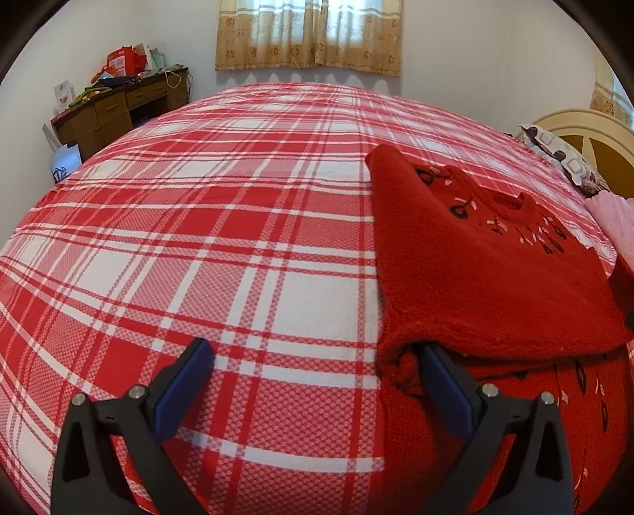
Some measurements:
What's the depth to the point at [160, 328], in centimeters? Approx. 11.3 centimeters.
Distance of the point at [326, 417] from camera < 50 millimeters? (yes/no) No.
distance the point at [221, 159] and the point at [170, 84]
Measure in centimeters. Approx. 199.7 centimeters.
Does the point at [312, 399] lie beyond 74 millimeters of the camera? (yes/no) Yes.
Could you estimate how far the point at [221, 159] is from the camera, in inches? Approx. 10.1 inches.
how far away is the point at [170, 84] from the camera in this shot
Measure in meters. Approx. 1.282 meters.
